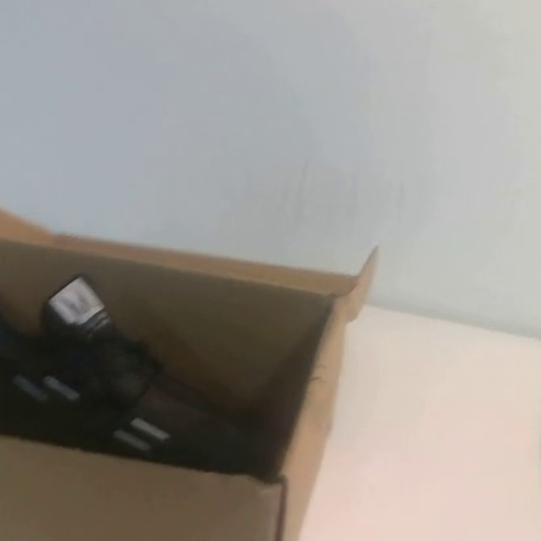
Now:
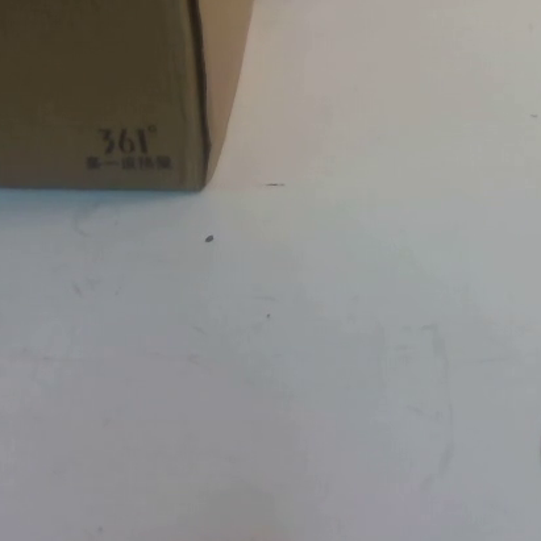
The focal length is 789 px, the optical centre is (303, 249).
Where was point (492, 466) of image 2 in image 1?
out of view
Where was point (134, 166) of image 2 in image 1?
out of view
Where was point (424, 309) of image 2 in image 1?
out of view
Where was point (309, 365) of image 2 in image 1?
out of view
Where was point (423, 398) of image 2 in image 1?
out of view
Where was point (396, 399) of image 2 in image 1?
out of view
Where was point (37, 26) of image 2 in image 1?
[170, 531]
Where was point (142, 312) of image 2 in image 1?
out of view
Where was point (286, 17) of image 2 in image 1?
[357, 466]
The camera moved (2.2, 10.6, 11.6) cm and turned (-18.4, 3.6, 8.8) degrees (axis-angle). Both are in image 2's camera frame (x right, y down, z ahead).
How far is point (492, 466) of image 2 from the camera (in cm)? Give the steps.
In image 1: out of view, so can't triangulate
Depth by eye ≈ 25.3 cm
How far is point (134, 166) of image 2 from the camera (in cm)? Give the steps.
In image 1: out of view, so can't triangulate
Depth by eye ≈ 35.5 cm
